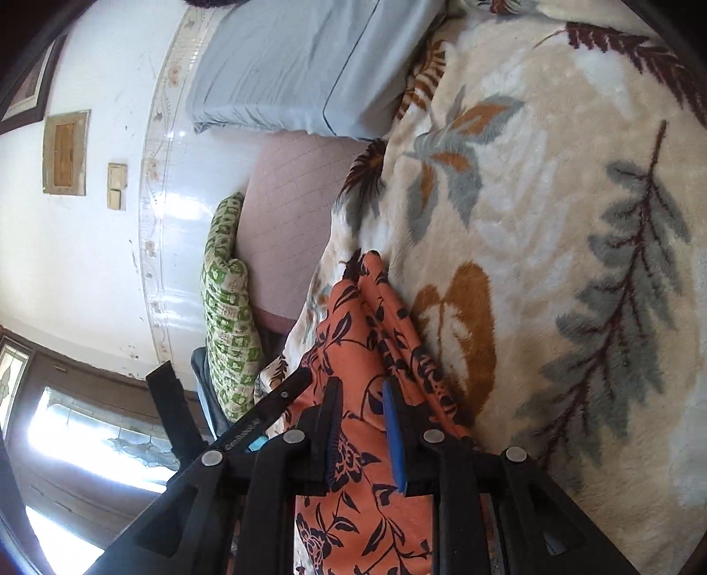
Please tell me the depth of point (274, 282) as seen from the camera. (Unit: meters)
Answer: 0.560
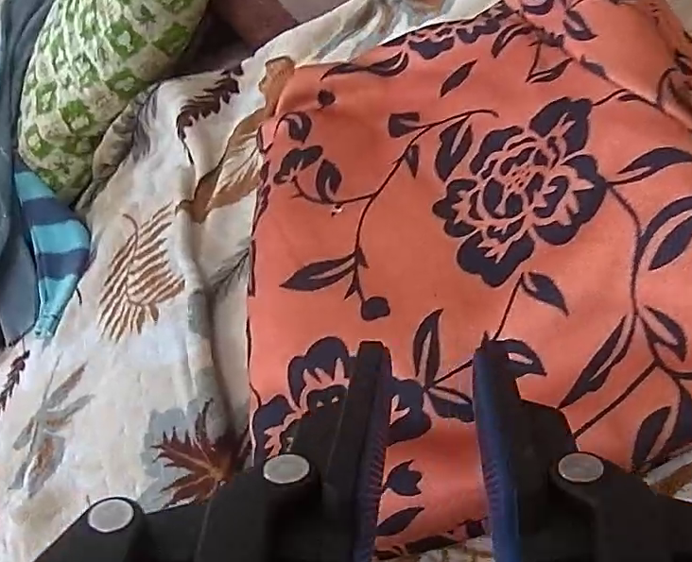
Please tell me the depth of point (615, 399) as seen from the camera. (Unit: meters)
Answer: 0.152
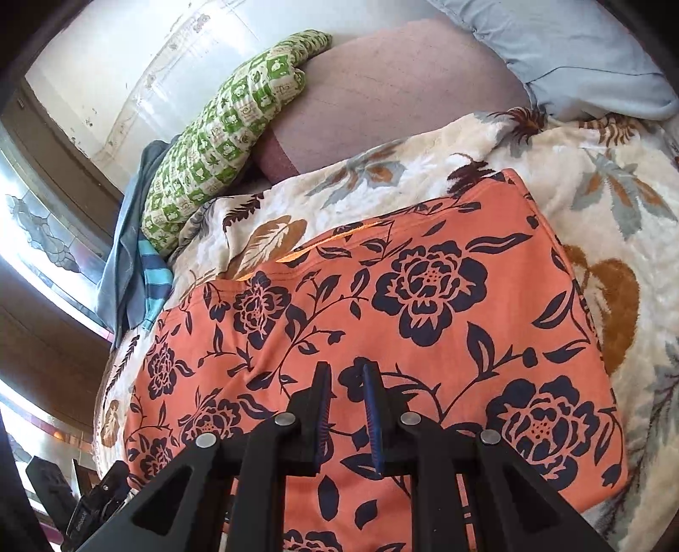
Please tell me the depth of point (288, 446) as seen from the camera. (Unit: meters)
Answer: 0.067
